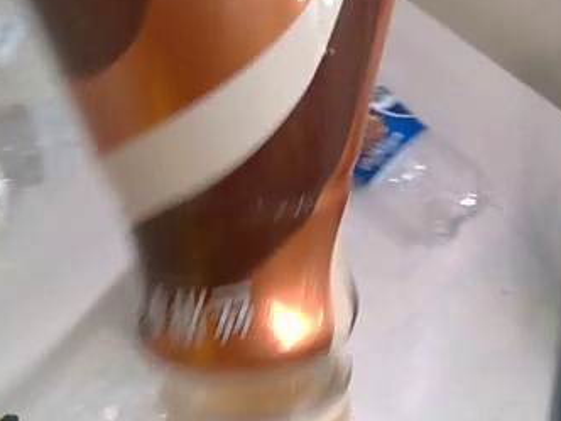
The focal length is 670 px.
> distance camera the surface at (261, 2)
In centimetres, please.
8.0 centimetres
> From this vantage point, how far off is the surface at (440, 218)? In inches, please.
18.5 inches
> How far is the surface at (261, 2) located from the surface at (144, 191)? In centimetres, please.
3.0 centimetres
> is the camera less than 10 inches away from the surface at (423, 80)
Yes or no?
No
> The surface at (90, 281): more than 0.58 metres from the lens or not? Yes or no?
No
